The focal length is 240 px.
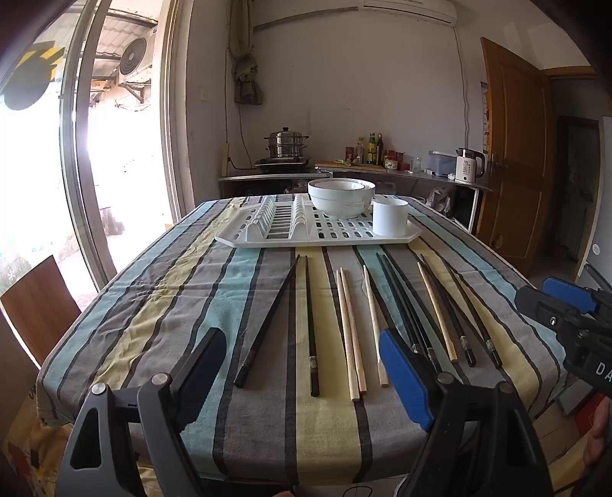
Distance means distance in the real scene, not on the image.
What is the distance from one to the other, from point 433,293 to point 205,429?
0.296m

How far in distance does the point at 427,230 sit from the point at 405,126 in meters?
1.490

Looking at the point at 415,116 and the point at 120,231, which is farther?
the point at 120,231

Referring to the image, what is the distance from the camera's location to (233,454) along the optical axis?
11.8 centimetres

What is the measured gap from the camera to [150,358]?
0.609 ft

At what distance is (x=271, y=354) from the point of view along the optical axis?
20.2cm

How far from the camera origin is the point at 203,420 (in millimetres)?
138

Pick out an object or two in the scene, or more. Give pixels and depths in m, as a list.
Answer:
- steamer pot [287,147]: 1.429 m
- white cup [389,216]: 0.393 m
- white dish rack [317,233]: 0.443 m

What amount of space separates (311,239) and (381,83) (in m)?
1.755

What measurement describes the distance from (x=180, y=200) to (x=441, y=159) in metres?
1.765

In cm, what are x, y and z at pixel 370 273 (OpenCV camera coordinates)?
(9.5, 0.9, 32.3)

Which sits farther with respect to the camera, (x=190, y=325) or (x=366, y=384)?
(x=190, y=325)

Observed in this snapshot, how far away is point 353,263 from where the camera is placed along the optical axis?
0.348 meters

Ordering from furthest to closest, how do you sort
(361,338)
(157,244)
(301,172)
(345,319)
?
(301,172)
(157,244)
(345,319)
(361,338)

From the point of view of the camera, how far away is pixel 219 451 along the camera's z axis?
11.8cm

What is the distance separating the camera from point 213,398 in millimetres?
157

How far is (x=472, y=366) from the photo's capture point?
168mm

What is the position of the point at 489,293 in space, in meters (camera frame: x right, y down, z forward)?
(0.277, 0.039, 0.267)
